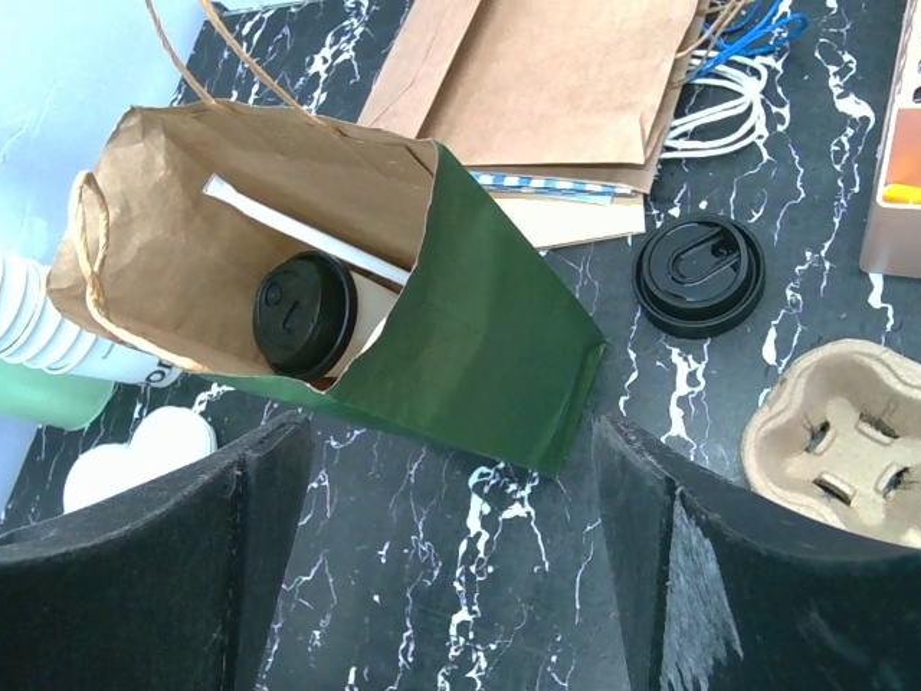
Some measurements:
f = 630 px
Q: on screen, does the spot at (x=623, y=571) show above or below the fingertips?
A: In the image, the spot at (x=623, y=571) is below the fingertips.
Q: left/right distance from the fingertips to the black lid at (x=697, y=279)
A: 15.8 cm to the right, roughly.
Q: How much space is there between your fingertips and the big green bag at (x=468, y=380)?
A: My estimate: 15.6 cm.
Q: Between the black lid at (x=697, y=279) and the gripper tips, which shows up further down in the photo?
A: The gripper tips are further down in the photo.
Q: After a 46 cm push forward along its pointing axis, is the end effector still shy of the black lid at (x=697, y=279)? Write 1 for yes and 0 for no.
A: 0
